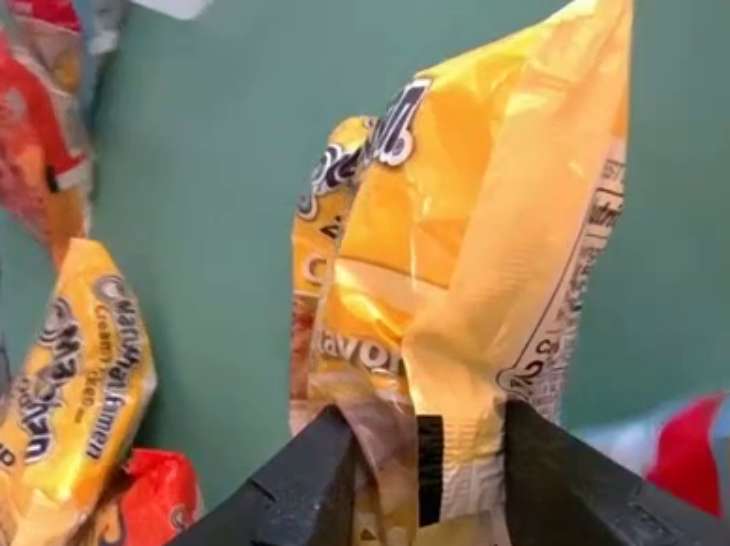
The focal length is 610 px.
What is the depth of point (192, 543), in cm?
6.0
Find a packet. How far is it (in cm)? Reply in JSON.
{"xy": [485, 209], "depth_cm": 8.8}
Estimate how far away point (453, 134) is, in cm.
9.0
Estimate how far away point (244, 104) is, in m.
0.269
